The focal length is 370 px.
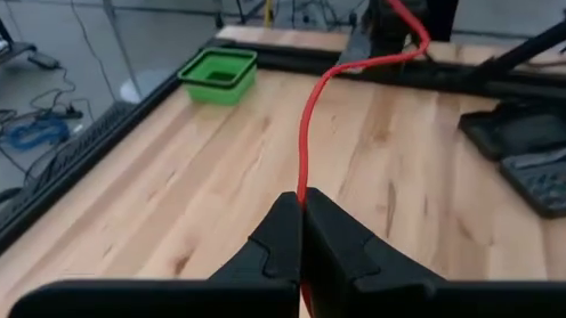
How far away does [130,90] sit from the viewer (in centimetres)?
211.3

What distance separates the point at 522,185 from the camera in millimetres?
455

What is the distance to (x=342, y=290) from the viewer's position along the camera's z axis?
6.3cm

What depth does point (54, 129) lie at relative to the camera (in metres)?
1.877

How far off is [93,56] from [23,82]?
0.474m

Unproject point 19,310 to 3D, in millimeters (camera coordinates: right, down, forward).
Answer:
(-25, 14, 34)

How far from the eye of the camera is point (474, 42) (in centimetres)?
227.7

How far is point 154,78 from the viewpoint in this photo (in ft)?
7.217

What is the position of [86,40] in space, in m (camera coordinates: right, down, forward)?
(-1.528, -0.920, 2.739)

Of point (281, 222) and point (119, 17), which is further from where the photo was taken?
point (119, 17)

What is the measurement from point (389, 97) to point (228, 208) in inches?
13.52

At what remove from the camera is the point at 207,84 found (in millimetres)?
632

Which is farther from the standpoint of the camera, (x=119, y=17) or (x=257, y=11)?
(x=119, y=17)

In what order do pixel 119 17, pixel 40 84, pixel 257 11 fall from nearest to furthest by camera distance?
pixel 40 84
pixel 257 11
pixel 119 17

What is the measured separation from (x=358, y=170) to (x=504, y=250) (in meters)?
0.188

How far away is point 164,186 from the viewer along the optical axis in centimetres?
51.4
